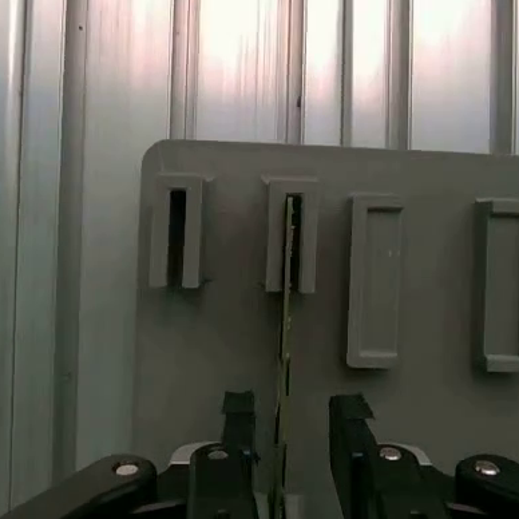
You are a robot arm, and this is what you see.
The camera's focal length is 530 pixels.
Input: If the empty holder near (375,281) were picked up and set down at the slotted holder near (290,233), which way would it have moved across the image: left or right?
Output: left
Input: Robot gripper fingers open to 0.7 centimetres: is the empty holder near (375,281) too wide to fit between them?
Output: yes
